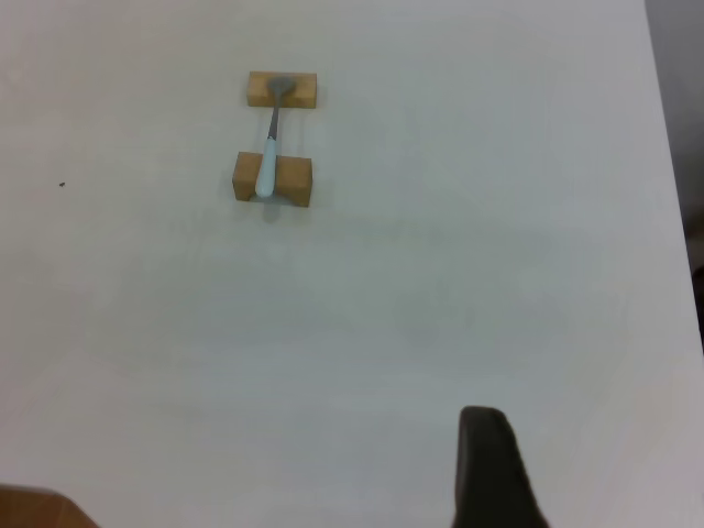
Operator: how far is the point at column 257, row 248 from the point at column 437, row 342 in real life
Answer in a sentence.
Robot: I get 15 centimeters.
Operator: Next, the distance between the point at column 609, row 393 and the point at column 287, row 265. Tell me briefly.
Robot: Best guess: 25 centimeters.
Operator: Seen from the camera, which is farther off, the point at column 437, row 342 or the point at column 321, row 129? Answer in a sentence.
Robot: I'd go with the point at column 321, row 129.
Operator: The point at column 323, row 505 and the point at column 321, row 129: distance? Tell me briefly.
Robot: approx 30 centimeters
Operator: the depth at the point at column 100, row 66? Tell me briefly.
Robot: Estimated at 59 centimeters.
